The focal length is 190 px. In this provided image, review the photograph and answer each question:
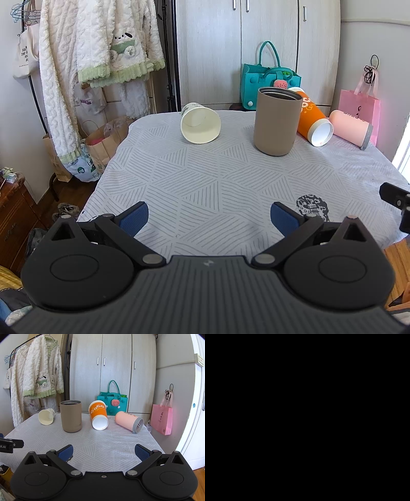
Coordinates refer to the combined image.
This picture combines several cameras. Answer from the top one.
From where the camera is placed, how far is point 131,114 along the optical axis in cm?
100.9

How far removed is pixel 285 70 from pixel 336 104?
60.3 centimetres

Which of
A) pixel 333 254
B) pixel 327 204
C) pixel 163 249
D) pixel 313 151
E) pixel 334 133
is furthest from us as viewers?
pixel 334 133

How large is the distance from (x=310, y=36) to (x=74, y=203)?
185.0 centimetres

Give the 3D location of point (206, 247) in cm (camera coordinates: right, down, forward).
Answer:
(-0.1, 9.0, 18.2)

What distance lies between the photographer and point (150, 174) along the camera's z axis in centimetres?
28.2

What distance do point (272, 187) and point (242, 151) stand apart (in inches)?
3.75

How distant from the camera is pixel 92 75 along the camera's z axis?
496 mm

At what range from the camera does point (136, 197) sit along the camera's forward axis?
9.52 inches

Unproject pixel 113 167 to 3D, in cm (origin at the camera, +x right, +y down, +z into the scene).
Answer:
(-15.4, 1.4, 29.0)

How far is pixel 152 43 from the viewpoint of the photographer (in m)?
0.789

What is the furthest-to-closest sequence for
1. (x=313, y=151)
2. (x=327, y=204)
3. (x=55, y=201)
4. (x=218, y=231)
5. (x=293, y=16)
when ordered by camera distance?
1. (x=55, y=201)
2. (x=293, y=16)
3. (x=313, y=151)
4. (x=327, y=204)
5. (x=218, y=231)

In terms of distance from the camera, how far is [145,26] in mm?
731

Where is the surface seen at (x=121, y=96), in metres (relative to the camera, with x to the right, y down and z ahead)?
(-0.463, -0.338, 0.918)

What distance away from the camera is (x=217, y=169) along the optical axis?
0.949 ft

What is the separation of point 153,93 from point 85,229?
117.1 cm

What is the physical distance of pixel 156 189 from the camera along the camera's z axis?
0.255 metres

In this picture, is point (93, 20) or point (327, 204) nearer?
point (327, 204)

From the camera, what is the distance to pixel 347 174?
26.8cm

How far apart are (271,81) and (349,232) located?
34.56 inches

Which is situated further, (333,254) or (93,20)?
(93,20)

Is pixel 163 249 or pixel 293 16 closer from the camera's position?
pixel 163 249

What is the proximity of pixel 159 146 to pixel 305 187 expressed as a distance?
25.8 cm
